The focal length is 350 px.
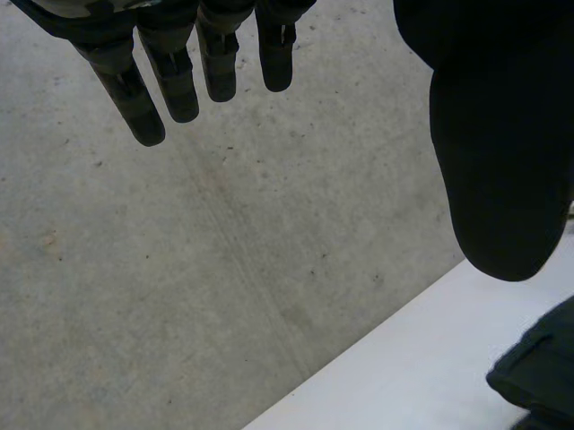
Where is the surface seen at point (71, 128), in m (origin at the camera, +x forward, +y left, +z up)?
(0.567, 0.352, 0.146)

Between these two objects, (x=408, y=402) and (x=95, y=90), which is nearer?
(x=408, y=402)

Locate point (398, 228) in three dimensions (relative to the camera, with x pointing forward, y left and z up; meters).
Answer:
(0.724, -0.228, -0.022)

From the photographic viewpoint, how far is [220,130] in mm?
645

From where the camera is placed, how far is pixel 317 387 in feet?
1.836

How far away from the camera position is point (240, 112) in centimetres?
66.4

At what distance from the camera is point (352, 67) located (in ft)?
2.505

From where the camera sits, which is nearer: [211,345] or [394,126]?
[211,345]

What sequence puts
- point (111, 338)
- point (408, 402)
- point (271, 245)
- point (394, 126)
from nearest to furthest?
1. point (408, 402)
2. point (111, 338)
3. point (271, 245)
4. point (394, 126)

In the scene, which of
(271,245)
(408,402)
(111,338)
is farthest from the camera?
(271,245)

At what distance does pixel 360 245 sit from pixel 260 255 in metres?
0.201

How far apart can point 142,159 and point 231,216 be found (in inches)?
7.05

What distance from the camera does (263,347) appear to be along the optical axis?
600 millimetres

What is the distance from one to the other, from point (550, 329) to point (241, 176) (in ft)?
1.644

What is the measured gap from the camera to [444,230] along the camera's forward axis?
2.487ft

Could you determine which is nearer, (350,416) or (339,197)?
(350,416)

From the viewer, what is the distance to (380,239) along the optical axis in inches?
27.83

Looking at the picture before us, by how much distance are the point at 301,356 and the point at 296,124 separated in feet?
1.435

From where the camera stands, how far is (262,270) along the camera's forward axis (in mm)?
623

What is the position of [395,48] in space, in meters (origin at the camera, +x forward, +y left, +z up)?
(0.810, -0.250, 0.393)

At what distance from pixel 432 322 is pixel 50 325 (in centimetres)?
58.1

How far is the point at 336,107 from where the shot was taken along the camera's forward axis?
731 millimetres

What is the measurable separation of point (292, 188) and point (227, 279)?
0.682 feet
